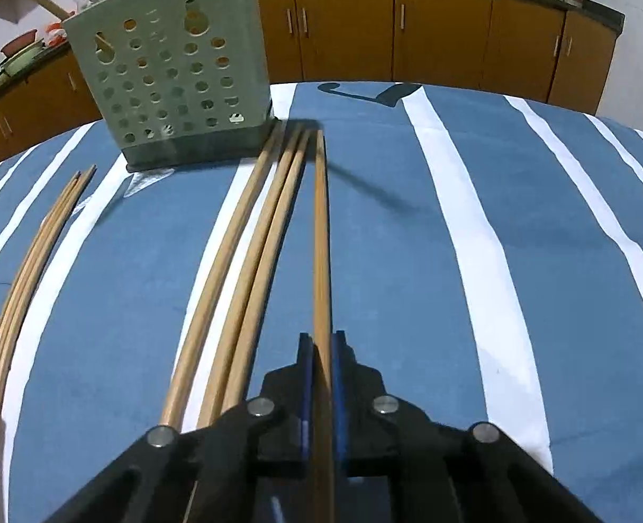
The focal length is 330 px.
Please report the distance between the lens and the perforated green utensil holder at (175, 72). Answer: Approximately 174 millimeters.
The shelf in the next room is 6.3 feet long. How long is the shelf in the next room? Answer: The shelf in the next room is 6.3 feet long.
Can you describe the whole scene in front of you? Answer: A blue cloth with white stripes covers the surface in front of me, with several thin wooden sticks and a green holder full of holes on it. My black gripper has its jaws around one of the sticks. Brown cabinets with dark tops stand in the background.
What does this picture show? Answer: It shows a black gripper at a thin wooden stick, with more sticks and a perforated green holder on a blue and white striped cloth.
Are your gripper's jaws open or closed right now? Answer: Nearly closed, around a stick.
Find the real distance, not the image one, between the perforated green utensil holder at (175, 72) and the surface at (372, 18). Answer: Approximately 1236 millimeters.
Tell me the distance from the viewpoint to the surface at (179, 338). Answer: Approximately 141 millimeters.
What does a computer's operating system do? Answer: It manages the computer's hardware and lets other programs run on it.
